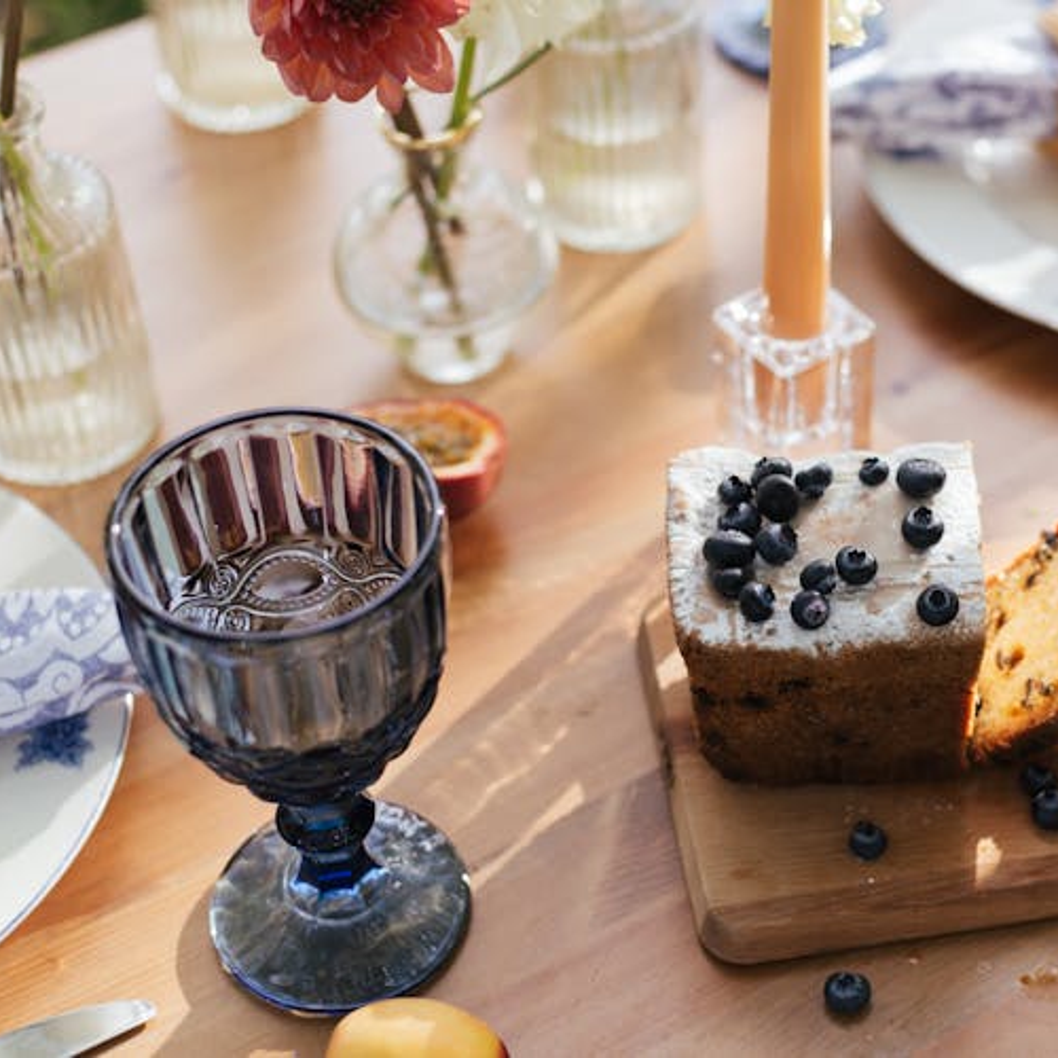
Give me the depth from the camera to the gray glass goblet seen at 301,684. Around 28.9 in.
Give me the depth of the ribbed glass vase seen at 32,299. Around 35.7 in.
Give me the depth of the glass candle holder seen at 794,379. Around 36.5 in.
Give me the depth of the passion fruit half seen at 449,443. Around 36.7 in.
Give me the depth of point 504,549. Around 36.3 in.
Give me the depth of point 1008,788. Around 33.0 in.
